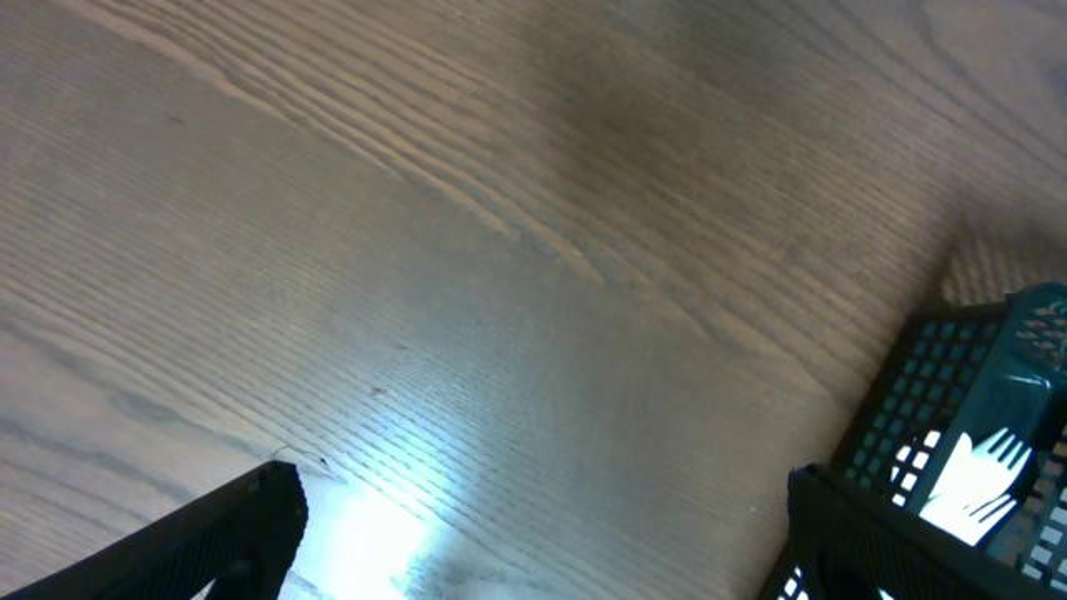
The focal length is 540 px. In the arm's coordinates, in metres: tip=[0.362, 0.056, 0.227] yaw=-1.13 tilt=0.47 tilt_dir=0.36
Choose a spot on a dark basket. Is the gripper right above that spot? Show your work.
Dark basket: at (972, 380)
Spot straight below the gripper: (519, 362)
Error right in the picture ≈ 0.220 m
Error up in the picture ≈ 0.000 m
Picture right, in the arm's axes = (cos(yaw), sin(yaw)) = (cos(-1.13), sin(-1.13)) = (0.427, -0.904)
Picture up, in the arm's axes = (-sin(yaw), cos(yaw)) = (0.904, 0.427)
Move = error right × picture right + error up × picture up = 0.220 × (0.427, -0.904) + 0.000 × (0.904, 0.427) = (0.094, -0.199) m
New position = tip + move = (0.362, 0.056) + (0.094, -0.199) = (0.456, -0.143) m
Length of the move = √(0.094² + (-0.199)²) = 0.220 m
Lined up (within 0.02 m)? 0.220 ≥ 0.02, so no
